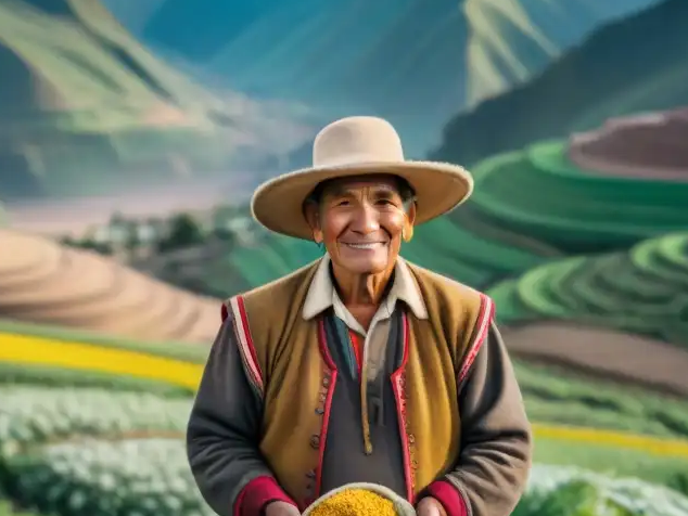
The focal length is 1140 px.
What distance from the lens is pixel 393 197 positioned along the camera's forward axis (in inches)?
92.7

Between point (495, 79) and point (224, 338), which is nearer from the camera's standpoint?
point (224, 338)

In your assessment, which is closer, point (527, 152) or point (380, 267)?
point (380, 267)

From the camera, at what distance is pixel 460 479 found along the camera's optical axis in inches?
90.8

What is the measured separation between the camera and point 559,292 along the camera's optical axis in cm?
1448

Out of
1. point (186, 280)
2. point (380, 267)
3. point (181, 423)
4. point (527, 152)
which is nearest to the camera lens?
point (380, 267)

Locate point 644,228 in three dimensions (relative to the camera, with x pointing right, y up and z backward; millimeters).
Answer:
(4398, 437, -16613)

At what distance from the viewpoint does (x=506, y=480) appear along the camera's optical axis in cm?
234

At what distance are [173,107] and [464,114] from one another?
24.2 ft

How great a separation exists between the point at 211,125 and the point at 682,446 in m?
18.7

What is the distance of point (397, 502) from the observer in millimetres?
2190

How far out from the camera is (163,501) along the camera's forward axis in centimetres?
559

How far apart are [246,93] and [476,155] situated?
6.35 metres

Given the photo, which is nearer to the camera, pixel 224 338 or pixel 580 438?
pixel 224 338

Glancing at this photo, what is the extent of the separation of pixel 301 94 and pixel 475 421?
28086 mm

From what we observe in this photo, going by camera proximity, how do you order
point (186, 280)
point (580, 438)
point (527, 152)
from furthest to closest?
point (527, 152), point (186, 280), point (580, 438)

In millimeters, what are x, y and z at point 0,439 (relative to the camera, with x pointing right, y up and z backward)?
(-1895, -1002, -6351)

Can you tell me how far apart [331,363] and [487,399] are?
34cm

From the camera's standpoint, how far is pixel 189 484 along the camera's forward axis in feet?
18.9

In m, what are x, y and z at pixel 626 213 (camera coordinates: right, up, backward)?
(4.30, 0.68, -17.23)

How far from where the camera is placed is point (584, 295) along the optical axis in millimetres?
14026

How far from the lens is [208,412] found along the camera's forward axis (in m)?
2.36

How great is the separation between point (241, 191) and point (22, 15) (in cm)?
730
